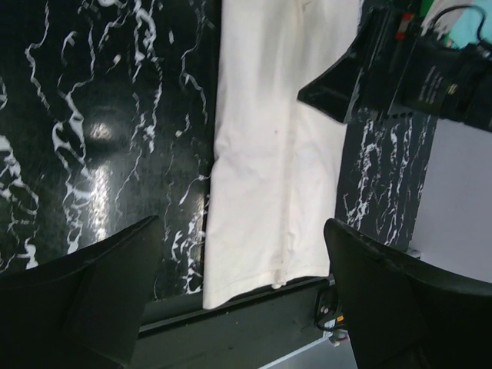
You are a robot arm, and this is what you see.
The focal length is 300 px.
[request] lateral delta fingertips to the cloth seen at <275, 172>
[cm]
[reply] 4.0 cm right.
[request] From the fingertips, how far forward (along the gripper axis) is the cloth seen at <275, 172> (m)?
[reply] Something like 0.204 m.
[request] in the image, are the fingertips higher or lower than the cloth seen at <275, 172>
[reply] In the image, the fingertips appear lower than the cloth seen at <275, 172>.
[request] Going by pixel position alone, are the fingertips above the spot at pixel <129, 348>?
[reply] Yes.
